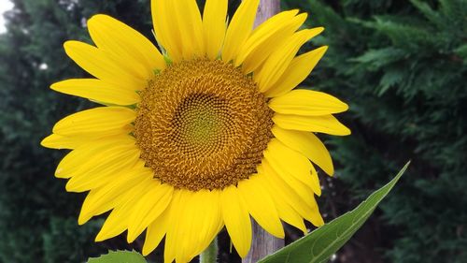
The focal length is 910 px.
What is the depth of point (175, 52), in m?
0.769
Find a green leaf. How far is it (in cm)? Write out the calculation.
Position in the image: (119, 257)
Endpoints: (88, 260), (142, 256)
Size in the image = sqrt((142 - 88)^2 + (260 - 256)^2) = 54 px
Actual size ≈ 4.4 cm
Distance from the camera = focal length * actual size / size in the image = 910 * 4.4 / 54 = 74.1 cm
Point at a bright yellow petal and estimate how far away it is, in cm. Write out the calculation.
Position in the image: (80, 138)
Endpoints: (40, 144), (132, 130)
Size in the image = sqrt((132 - 40)^2 + (144 - 130)^2) = 93 px
Actual size ≈ 7.7 cm
Distance from the camera = focal length * actual size / size in the image = 910 * 7.7 / 93 = 75.3 cm
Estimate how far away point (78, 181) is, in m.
0.751
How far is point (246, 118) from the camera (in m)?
0.766
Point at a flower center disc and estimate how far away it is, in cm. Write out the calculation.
Position in the image: (203, 125)
Endpoints: (135, 124), (271, 126)
Size in the image = sqrt((271 - 135)^2 + (126 - 124)^2) = 136 px
Actual size ≈ 11.7 cm
Distance from the camera = focal length * actual size / size in the image = 910 * 11.7 / 136 = 78.3 cm
